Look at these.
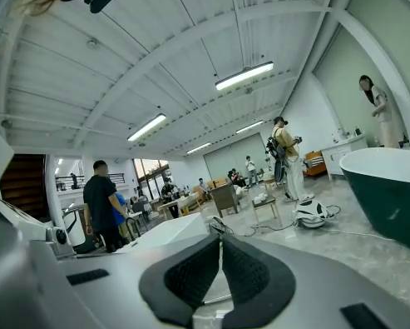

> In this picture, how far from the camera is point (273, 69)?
236 cm
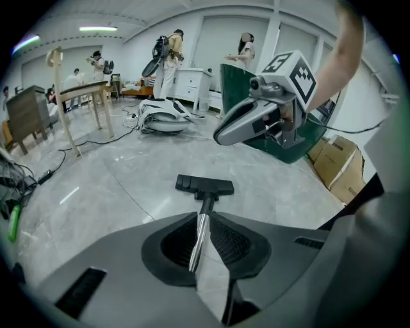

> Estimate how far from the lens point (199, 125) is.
107 cm
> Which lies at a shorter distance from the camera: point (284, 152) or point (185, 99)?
point (284, 152)
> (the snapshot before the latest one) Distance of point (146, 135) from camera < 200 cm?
no
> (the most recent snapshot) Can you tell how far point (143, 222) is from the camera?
26 cm
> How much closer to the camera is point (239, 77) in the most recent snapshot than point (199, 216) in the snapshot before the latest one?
113 cm
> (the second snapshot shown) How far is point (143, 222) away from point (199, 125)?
104 cm
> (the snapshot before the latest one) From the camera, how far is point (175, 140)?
482 cm
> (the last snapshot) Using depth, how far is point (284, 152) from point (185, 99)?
199 cm
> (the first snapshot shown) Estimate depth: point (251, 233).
165 cm
